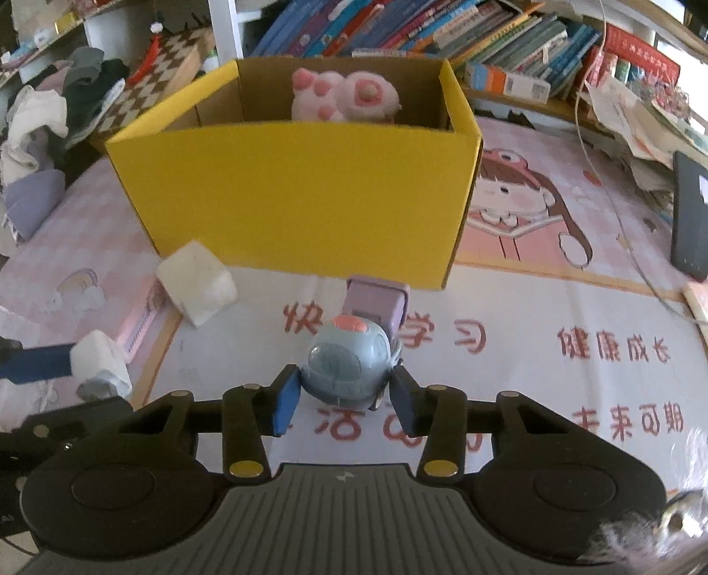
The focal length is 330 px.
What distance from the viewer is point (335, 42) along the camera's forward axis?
18.22 inches

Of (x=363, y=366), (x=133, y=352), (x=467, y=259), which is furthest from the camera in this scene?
(x=467, y=259)

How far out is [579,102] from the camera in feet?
1.34

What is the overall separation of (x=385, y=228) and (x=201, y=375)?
0.15m

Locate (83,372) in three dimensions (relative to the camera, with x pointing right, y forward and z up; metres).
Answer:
(-0.125, 0.120, -0.038)

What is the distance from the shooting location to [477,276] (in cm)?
23.9

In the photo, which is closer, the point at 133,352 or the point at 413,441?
the point at 413,441

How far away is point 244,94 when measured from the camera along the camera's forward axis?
0.33 meters

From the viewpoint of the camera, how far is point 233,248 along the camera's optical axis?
0.23 metres

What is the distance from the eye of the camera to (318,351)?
5.15 inches

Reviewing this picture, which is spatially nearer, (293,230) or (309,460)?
(309,460)

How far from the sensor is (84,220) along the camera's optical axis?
0.31m

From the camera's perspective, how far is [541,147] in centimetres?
39.0

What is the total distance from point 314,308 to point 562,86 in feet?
2.01

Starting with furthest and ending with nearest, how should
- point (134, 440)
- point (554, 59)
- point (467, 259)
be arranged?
point (554, 59)
point (467, 259)
point (134, 440)

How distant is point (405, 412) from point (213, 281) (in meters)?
0.15

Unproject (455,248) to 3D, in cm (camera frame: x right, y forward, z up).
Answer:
(6.9, 19.5, 2.8)

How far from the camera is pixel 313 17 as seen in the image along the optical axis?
0.43 meters

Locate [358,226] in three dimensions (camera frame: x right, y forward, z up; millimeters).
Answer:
(9, 196, 41)

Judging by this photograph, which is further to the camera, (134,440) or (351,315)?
(351,315)

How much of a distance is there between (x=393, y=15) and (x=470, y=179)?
0.48 meters

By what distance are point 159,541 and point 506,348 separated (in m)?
0.22

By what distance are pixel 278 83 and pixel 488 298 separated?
1.023 feet
